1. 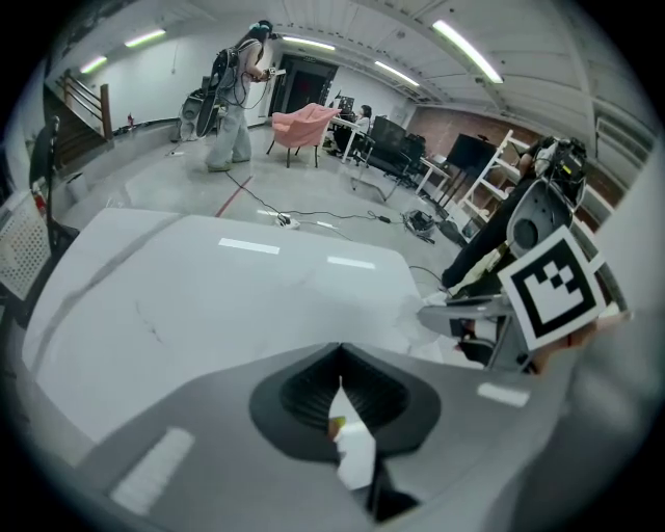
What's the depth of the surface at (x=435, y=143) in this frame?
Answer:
3.165 meters
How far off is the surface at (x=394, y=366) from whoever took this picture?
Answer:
0.072 meters
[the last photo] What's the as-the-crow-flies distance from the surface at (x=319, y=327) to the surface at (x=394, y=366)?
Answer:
0.189 meters
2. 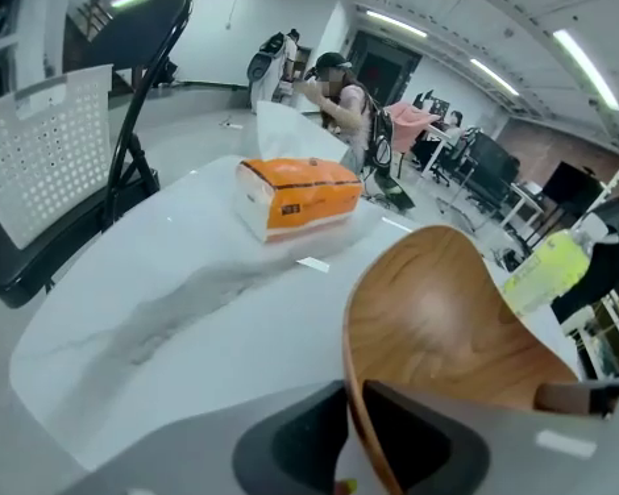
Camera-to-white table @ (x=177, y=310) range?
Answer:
0.162 meters
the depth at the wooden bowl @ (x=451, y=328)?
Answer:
0.133 meters
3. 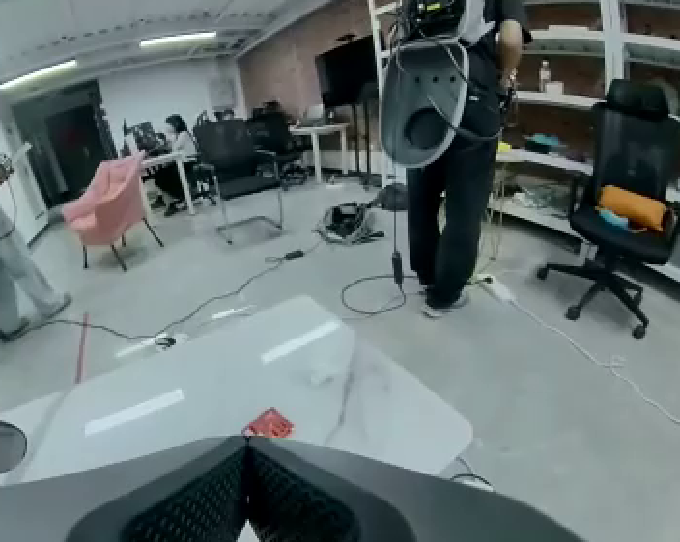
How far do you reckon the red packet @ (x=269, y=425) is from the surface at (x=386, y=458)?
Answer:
0.184 meters
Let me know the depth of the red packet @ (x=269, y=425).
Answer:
0.413 meters
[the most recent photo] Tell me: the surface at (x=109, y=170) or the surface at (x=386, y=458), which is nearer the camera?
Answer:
the surface at (x=386, y=458)
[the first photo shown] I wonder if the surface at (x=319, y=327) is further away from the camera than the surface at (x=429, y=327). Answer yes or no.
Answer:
yes
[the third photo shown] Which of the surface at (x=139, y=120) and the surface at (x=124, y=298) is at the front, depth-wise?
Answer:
the surface at (x=124, y=298)
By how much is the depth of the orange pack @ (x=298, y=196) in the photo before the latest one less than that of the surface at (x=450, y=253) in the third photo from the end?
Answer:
1.494 meters
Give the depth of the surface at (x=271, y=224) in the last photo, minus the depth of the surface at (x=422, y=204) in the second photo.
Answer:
0.748 meters
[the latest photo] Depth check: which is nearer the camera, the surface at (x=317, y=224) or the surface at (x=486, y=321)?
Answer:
the surface at (x=486, y=321)
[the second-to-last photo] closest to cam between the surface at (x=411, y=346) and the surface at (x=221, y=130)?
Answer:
the surface at (x=411, y=346)
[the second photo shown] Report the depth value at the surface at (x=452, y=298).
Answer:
0.141 meters
